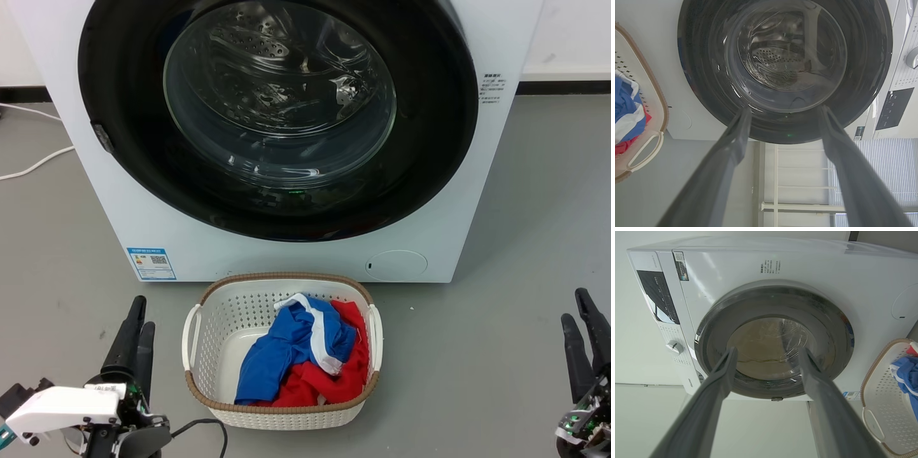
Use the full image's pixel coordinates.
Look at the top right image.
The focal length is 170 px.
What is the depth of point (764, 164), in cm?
214.2
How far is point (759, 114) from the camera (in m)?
0.51
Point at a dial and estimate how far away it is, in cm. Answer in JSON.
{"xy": [917, 57], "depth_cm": 41.7}
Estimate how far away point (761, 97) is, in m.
0.52
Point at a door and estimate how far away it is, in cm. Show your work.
Pixel: (703, 67)
Opposite edges: (680, 62), (889, 62)
Span in the image = 889 - 680 = 209 px
Real span: about 49.3 cm
Distance = focal length * real span / span in the image = 170 * 49.3 / 209 = 40.1 cm
